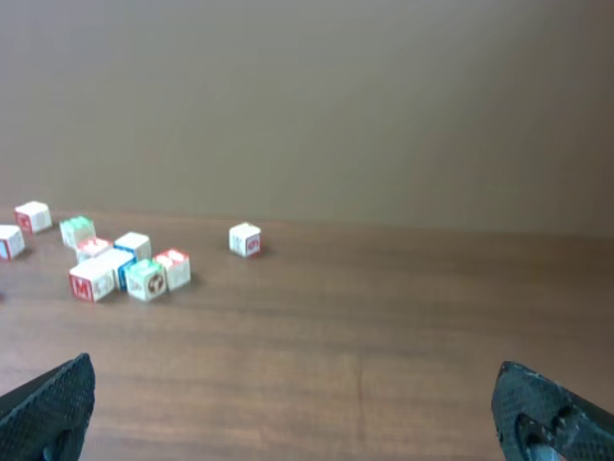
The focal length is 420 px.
How far does the green-sided wooden cube located at (146, 273) sit from the pale wooden cube located at (4, 242), in cm?
roughly 20.4 cm
How wide does the green-sided wooden cube located at (146, 273) measure, in cm?
It measures about 3.9 cm.
